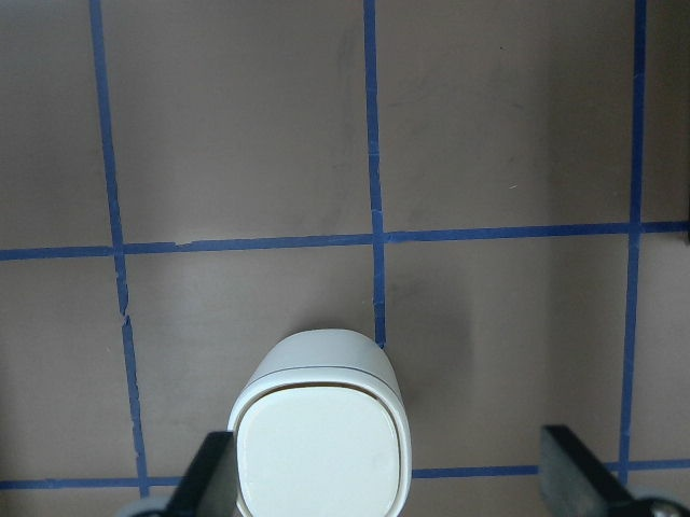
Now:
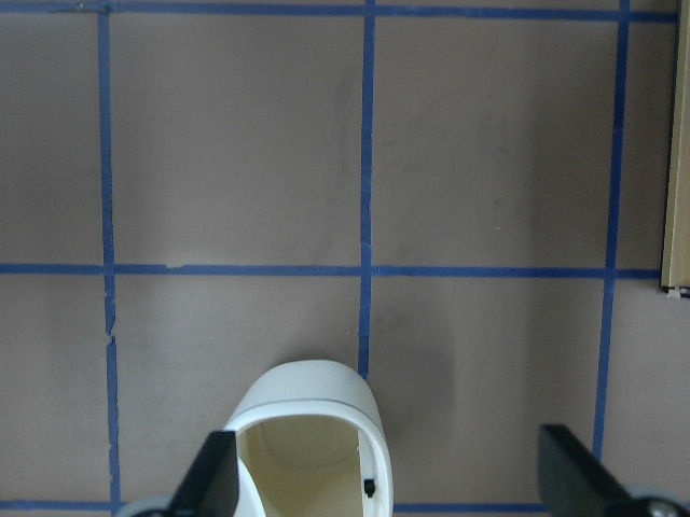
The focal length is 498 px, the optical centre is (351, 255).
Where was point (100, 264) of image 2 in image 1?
[109, 245]
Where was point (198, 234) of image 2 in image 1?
[205, 209]
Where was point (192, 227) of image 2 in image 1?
[198, 202]
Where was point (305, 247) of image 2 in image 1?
[314, 216]
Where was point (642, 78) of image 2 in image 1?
[664, 16]
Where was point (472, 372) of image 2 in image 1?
[492, 336]
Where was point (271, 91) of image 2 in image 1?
[269, 55]
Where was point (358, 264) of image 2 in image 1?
[370, 231]
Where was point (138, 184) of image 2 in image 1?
[141, 161]
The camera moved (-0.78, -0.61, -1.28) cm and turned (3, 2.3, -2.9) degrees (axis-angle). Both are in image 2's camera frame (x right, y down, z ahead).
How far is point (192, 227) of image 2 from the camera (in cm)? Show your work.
Same point in image 1: (198, 202)
Lens distortion: small
Without the rotation = (198, 202) rotated by (-3, -2.3, 2.9) degrees = (179, 219)
Parallax in x = 179 − 192 = -13 px
Pixels from centre = 179 − 351 = -172 px
Depth = (focal length × move right − pixels from centre × move ahead) ÷ parallax = (498 × (-0.78) − (-172) × (-1.28)) ÷ (-13) = (-388.44 − 220.16) ÷ (-13) = -608.6 ÷ (-13) = 46.8 cm
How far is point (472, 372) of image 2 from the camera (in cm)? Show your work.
Same point in image 1: (492, 336)
Lens distortion: small
Without the rotation = (492, 336) rotated by (-3, -2.3, 2.9) degrees = (467, 369)
Parallax in x = 467 − 472 = -5 px, too small to triangulate
Estimated depth ≈ 48.5 cm
